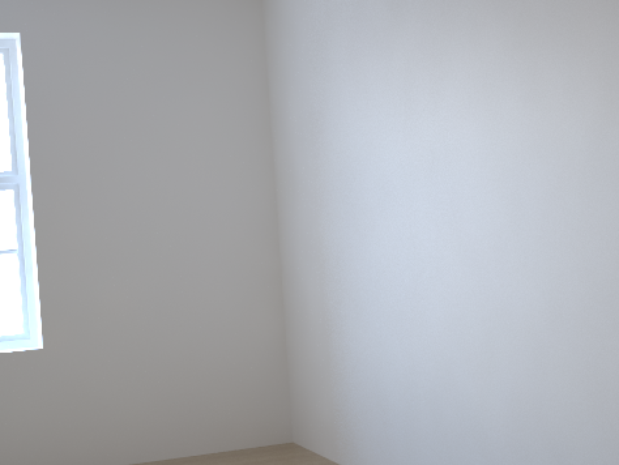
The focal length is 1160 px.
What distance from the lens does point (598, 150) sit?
140 inches

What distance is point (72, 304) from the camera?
641cm

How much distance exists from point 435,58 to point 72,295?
274cm

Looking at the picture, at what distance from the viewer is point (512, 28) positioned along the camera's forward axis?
4013 mm

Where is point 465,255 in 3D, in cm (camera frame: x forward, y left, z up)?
(447, -61, -9)

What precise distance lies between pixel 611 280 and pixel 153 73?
3.70m

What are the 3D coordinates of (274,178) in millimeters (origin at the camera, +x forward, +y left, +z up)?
(6791, 199, 316)

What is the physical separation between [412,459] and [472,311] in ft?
3.21

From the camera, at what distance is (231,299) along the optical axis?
669 centimetres

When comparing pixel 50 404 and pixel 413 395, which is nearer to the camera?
pixel 413 395

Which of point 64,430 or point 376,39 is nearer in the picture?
point 376,39

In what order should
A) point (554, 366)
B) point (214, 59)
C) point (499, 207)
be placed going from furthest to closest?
point (214, 59), point (499, 207), point (554, 366)

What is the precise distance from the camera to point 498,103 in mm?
4149

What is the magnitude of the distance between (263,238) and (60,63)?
149cm

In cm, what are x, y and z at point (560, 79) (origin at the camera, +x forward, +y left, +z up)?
(373, -82, 50)

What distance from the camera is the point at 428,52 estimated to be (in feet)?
15.3

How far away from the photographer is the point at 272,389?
6759 millimetres

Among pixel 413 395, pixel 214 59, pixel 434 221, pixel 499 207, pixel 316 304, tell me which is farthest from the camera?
pixel 214 59

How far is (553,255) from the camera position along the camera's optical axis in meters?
3.85

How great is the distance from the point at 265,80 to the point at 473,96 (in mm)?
2637

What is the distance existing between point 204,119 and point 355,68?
1.47m

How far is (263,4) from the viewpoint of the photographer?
6.78m
